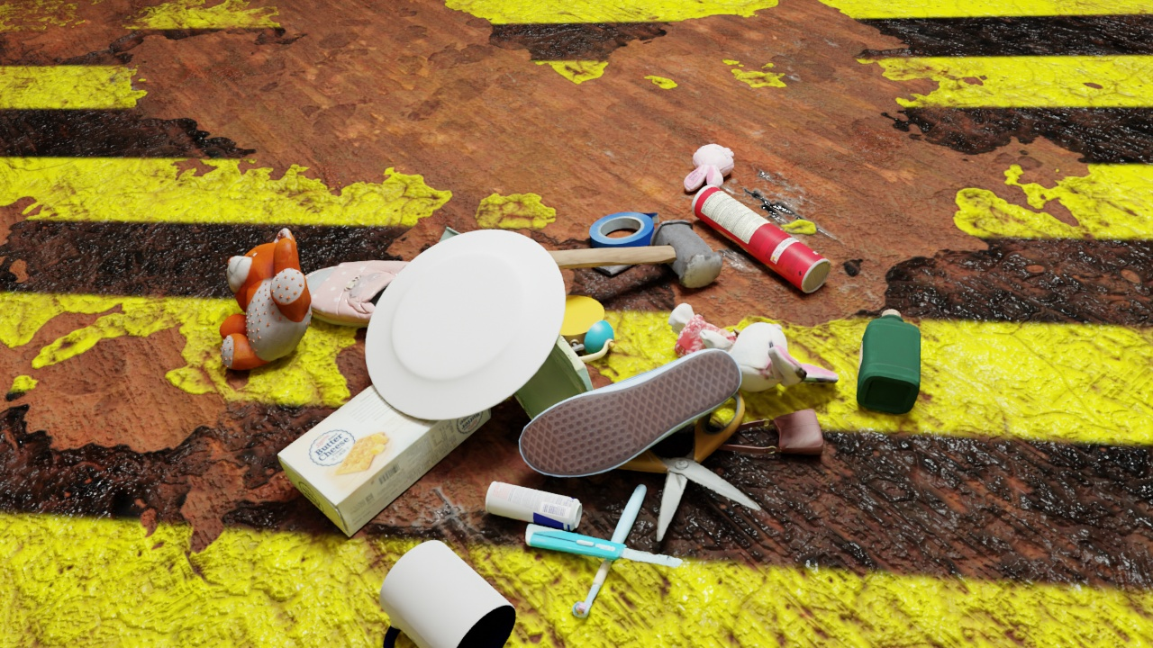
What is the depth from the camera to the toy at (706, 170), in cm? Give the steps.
Edge pixels: (685, 191), (732, 151)
Actual size across the line of sight ≈ 9.3 cm
Size in pixels = √((732 − 685)² + (191 − 151)²) = 62 px
Focal length ≈ 830 px
Distance from the camera = focal length × actual size ÷ size in pixels = 830 × 9.3 ÷ 62 = 124.5 cm
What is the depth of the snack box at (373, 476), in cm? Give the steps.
Edge pixels: (343, 532), (489, 409)
Actual size across the line of sight ≈ 20.8 cm
Size in pixels = √((489 − 343)² + (532 − 409)²) = 191 px
Distance from the camera = focal length × actual size ÷ size in pixels = 830 × 20.8 ÷ 191 = 90.4 cm
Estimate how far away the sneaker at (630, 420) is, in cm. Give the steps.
Edge pixels: (521, 457), (740, 377)
Actual size across the line of sight ≈ 24.8 cm
Size in pixels = √((740 − 521)² + (457 − 377)²) = 233 px
Distance from the camera = focal length × actual size ÷ size in pixels = 830 × 24.8 ÷ 233 = 88.3 cm
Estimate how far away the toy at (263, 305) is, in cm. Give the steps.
Edge pixels: (283, 228), (282, 357)
Actual size across the line of sight ≈ 16.3 cm
Size in pixels = √((283 − 282)² + (357 − 228)²) = 129 px
Distance from the camera = focal length × actual size ÷ size in pixels = 830 × 16.3 ÷ 129 = 104.9 cm
